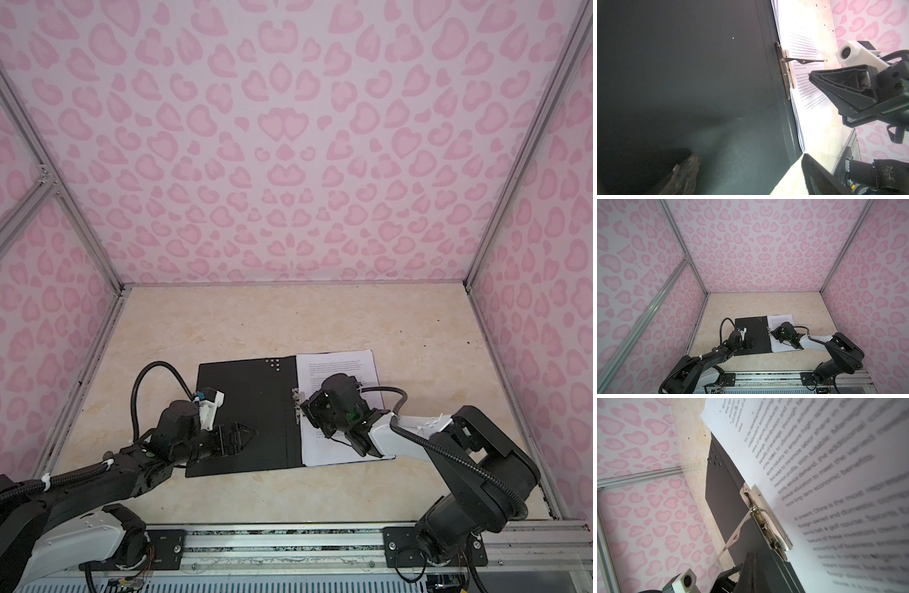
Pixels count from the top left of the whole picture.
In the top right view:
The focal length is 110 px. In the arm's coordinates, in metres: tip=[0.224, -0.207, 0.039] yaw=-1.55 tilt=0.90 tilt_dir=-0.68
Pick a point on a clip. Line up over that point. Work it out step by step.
Clip: at (803, 61)
Going straight down, the gripper lands at: (729, 151)
Gap right in the picture ≈ 0.177 m
Gap up in the picture ≈ 0.153 m
Picture right, in the arm's axes = (cos(yaw), sin(yaw)) = (cos(-1.55), sin(-1.55)) = (0.021, -1.000)
Picture up, in the arm's axes = (-sin(yaw), cos(yaw)) = (1.000, 0.021)
Move = gap right × picture right + gap up × picture up = 0.177 × (0.021, -1.000) + 0.153 × (1.000, 0.021) = (0.157, -0.174) m
New position = tip + move = (0.224, -0.207) + (0.157, -0.174) = (0.381, -0.381) m
Length of the move = √(0.157² + (-0.174)²) = 0.234 m
Lined up already (within 0.02 m)? 0.234 ≥ 0.02, so no
